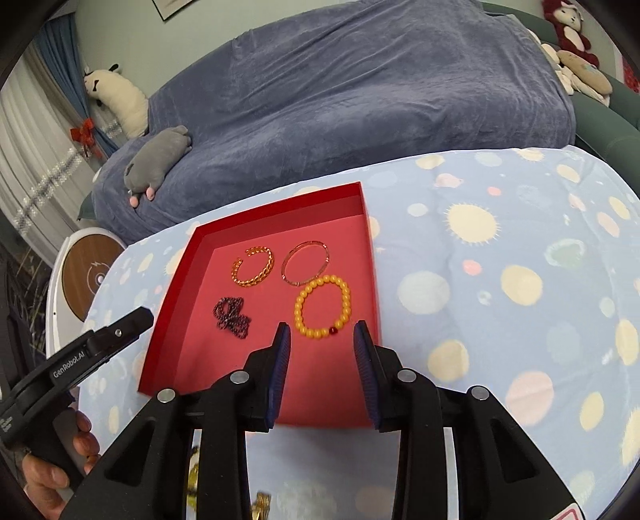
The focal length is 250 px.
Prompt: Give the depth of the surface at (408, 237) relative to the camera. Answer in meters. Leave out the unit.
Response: 0.258

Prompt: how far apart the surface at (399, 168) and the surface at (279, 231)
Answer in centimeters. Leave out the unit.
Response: 20.3

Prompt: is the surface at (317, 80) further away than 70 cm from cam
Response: Yes.

